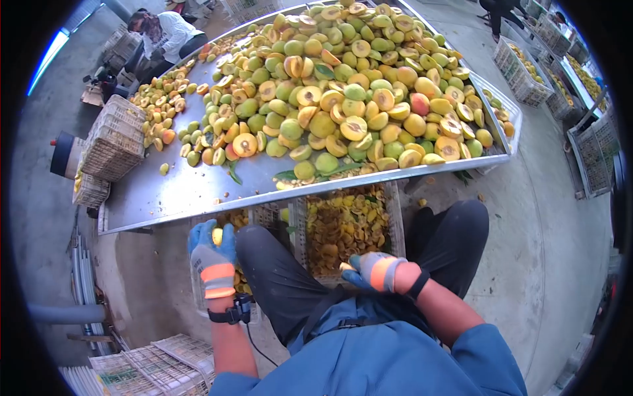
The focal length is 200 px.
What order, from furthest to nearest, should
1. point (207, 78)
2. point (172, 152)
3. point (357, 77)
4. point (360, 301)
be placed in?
point (207, 78), point (172, 152), point (357, 77), point (360, 301)

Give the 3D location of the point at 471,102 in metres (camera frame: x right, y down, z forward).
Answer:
(0.502, -0.329, 0.462)

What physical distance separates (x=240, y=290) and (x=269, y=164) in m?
0.700

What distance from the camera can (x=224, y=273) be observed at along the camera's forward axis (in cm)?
35.2

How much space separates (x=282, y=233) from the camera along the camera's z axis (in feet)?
3.056

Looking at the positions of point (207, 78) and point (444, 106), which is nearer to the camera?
point (444, 106)

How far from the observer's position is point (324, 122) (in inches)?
19.46

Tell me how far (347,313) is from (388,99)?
21.27 inches

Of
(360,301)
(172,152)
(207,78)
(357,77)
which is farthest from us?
(207,78)

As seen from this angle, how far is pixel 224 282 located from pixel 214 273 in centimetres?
2.9

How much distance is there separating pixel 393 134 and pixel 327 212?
1.424 feet

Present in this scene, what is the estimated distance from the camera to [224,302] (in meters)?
0.323

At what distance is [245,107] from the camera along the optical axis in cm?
60.0

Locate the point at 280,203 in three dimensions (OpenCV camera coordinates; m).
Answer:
(-0.191, 0.002, 0.998)

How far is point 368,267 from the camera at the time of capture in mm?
390

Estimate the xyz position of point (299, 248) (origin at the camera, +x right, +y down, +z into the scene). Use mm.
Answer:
(-67, 159, 692)

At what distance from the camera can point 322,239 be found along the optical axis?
75.2 cm

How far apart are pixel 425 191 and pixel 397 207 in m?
0.362

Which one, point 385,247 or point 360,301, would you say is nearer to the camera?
point 360,301

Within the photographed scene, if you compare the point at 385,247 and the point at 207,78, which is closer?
the point at 385,247

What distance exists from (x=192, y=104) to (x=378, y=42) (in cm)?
88.5

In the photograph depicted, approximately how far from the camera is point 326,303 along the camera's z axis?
486mm

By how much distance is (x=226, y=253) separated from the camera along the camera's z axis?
1.164 ft
